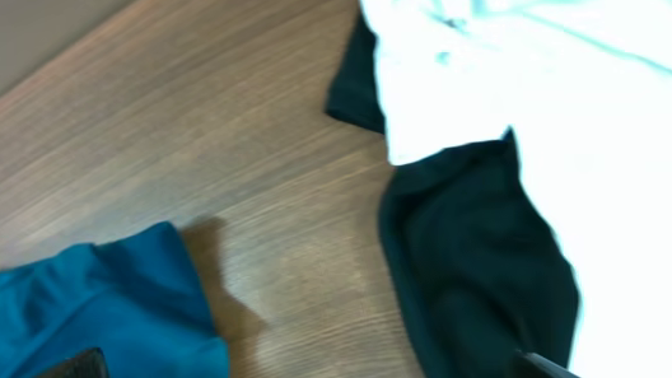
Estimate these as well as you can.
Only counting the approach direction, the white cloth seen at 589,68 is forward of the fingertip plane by 17cm.
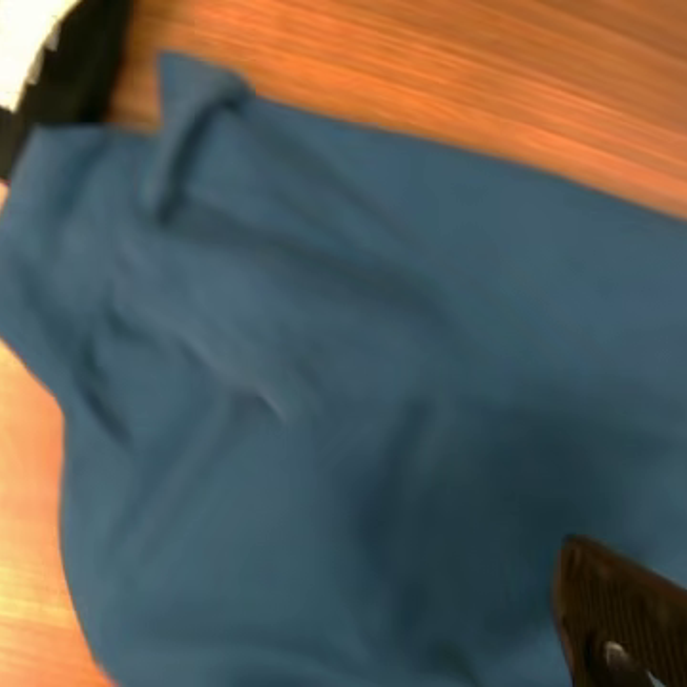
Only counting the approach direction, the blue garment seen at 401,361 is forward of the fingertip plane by 27cm.
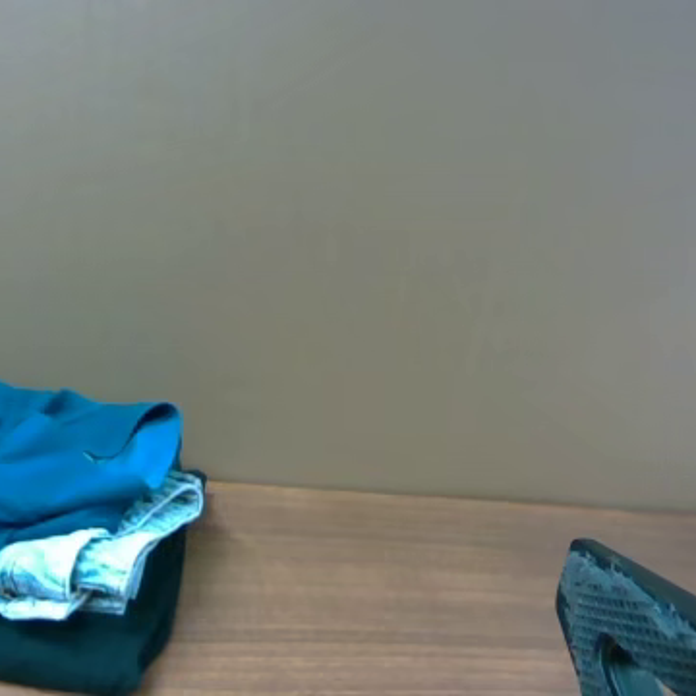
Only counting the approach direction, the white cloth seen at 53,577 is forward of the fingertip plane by 21cm.
